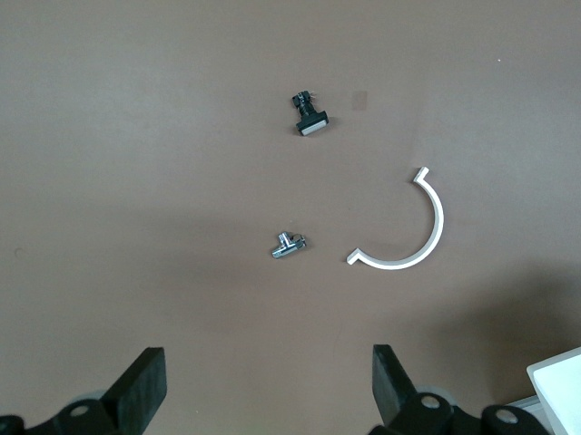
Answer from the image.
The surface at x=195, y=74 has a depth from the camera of 57.9 cm.
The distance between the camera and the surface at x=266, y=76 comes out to 56.6 cm.
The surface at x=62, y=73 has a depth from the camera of 60.4 cm.
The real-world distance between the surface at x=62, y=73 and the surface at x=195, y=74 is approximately 24.1 cm.
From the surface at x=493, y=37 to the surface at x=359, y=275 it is 41.9 cm.
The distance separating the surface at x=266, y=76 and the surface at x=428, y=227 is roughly 35.9 cm.
